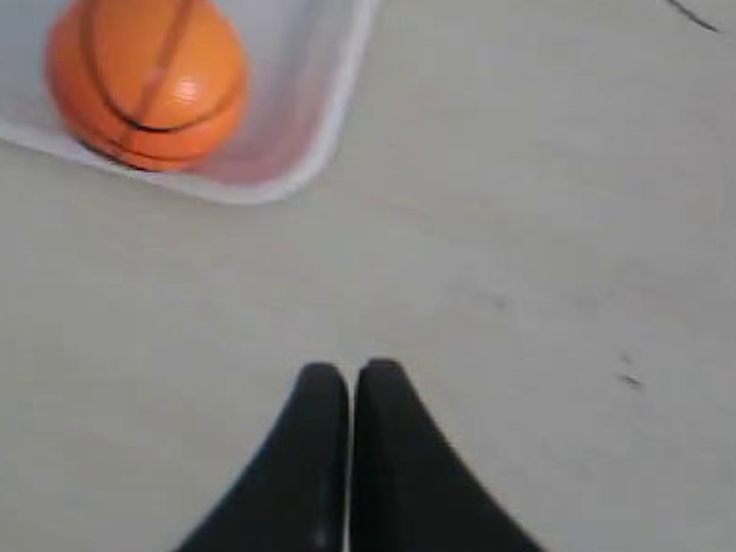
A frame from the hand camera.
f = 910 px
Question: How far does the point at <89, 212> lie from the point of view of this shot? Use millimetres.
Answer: about 302 mm

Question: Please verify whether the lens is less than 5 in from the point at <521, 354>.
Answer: no

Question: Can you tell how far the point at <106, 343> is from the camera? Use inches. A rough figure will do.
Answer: about 12 in

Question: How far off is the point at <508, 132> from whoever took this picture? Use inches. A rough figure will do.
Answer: about 12 in

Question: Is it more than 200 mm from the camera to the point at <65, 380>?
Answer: yes

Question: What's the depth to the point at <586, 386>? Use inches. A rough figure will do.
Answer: about 11 in

